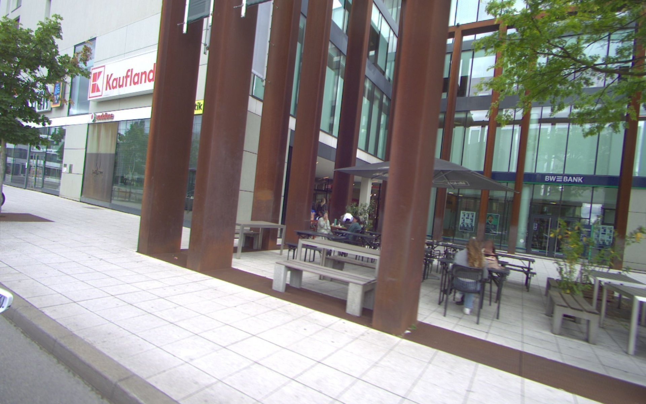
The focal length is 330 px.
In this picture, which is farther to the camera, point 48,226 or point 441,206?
point 441,206

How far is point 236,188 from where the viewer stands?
20.5 feet

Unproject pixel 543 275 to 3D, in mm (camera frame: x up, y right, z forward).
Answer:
(-2165, 7602, 11540)

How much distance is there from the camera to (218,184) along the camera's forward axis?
590 centimetres

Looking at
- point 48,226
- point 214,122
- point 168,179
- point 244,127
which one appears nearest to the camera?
point 214,122

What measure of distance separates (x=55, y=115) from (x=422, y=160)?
22668mm

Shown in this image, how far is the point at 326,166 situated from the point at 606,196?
15.4m

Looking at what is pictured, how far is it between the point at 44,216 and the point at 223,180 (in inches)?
334

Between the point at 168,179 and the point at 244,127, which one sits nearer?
the point at 244,127

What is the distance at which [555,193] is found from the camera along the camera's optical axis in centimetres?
1934

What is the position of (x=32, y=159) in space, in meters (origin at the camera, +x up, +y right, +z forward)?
(2.99, -17.66, 20.08)

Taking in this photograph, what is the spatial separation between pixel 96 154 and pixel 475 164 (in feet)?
70.4

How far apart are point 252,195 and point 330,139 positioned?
5492 millimetres

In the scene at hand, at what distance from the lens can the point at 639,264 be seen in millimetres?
16659

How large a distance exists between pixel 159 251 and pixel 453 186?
785 cm

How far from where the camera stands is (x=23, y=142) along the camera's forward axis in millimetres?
9141

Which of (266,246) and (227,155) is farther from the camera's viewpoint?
(266,246)

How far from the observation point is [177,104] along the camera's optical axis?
6.82 m

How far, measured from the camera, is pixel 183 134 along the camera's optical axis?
697 cm

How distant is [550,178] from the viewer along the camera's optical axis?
733 inches

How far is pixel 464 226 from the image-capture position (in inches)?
835

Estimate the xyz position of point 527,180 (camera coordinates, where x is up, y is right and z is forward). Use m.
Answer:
(1.71, 11.74, 19.20)

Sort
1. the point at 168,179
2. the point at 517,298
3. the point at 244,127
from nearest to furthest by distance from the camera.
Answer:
1. the point at 244,127
2. the point at 168,179
3. the point at 517,298
